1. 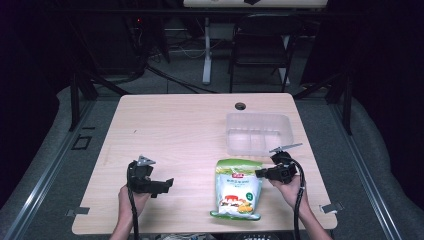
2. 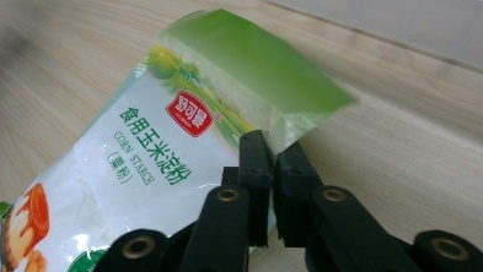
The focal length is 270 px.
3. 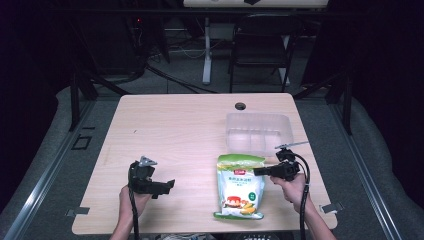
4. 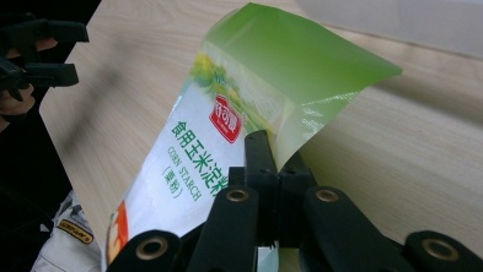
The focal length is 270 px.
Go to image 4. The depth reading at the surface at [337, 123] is 16.1 centimeters.
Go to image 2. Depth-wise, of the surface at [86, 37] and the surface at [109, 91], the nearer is the surface at [109, 91].
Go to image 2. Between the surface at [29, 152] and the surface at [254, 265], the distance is 22.5 centimeters.
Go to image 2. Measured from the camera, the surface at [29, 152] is 23.5 centimeters away.
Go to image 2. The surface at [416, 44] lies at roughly 13.2 centimeters from the camera.
